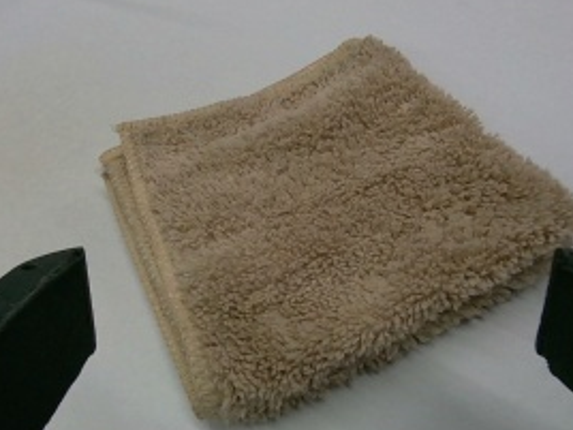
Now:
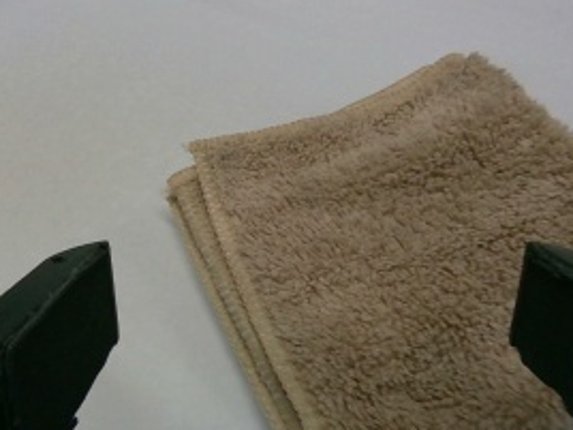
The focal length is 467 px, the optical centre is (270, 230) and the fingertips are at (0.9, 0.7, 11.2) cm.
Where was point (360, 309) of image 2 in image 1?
[245, 246]
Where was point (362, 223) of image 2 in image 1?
[258, 180]
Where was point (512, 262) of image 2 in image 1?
[382, 203]
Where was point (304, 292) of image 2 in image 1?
[202, 237]
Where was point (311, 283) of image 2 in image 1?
[209, 230]
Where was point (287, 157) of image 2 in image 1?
[203, 132]
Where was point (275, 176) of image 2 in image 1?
[191, 149]
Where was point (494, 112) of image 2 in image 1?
[378, 81]
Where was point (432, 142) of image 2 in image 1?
[322, 109]
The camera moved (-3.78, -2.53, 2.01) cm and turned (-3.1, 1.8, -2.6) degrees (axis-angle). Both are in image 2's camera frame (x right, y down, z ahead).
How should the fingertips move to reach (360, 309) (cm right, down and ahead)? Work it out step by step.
Same point in image 1: (245, 246)
Lens distortion: small
Without the rotation = (245, 246) rotated by (3.1, -1.8, 2.6) degrees = (230, 219)
Disparity in x = 230 − 360 = -130 px
Pixels from centre = 230 − 270 = -40 px
Depth = (focal length × move right − pixels from centre × move ahead) / disparity = (467 × (-3.78) − (-40) × 2.01) / (-130) = (-1765.26 − (-80.4)) / (-130) = -1684.86 / (-130) = 13.0 cm
Right of the camera = (x − centre x) × depth / focal length = (360 − 270) × 13.0 / 467 = 2.5 cm
Down from the camera = (y − centre y) × depth / focal length = (309 − 230) × 13.0 / 467 = 2.2 cm
From the fingertips = (right, down, depth) − fingertips = (2.5, 2.2, 13.0) − (0.9, 0.7, 11.2) = (1.6, 1.5, 1.8) cm
Between the fingers? no
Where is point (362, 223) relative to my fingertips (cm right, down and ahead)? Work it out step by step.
Same point in image 1: (258, 180)
Lens distortion: small
Without the rotation = (258, 180) rotated by (3.1, -1.8, 2.6) degrees = (246, 153)
Disparity in x = 246 − 362 = -116 px
Pixels from centre = 246 − 270 = -24 px
Depth = (focal length × move right − pixels from centre × move ahead) / disparity = (467 × (-3.78) − (-24) × 2.01) / (-116) = (-1765.26 − (-48.24)) / (-116) = -1717.02 / (-116) = 14.8 cm
Right of the camera = (x − centre x) × depth / focal length = (362 − 270) × 14.8 / 467 = 2.9 cm
Down from the camera = (y − centre y) × depth / focal length = (223 − 230) × 14.8 / 467 = -0.2 cm
From the fingertips = (right, down, depth) − fingertips = (2.9, -0.2, 14.8) − (0.9, 0.7, 11.2) = (2.0, -0.9, 3.6) cm
Between the fingers? no
